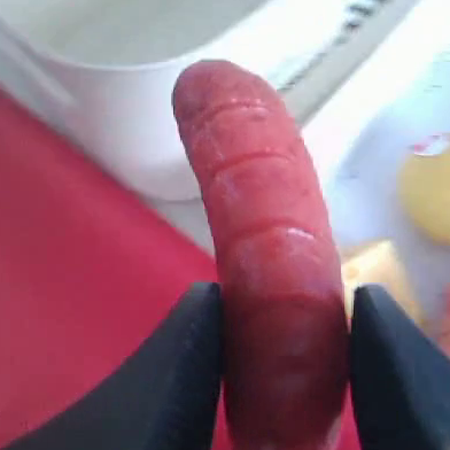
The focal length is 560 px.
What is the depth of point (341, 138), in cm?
28.0
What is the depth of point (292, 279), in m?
0.100
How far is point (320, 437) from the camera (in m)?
0.066
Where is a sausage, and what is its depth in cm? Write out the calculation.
Position in the image: (269, 294)
Edges: (217, 270), (335, 249)
Span in pixels = sqrt((335 - 217)^2 + (270 - 249)^2) = 120 px
Real span: about 2.3 cm
Depth = focal length * real span / span in pixels = 560 * 2.3 / 120 = 10.7 cm
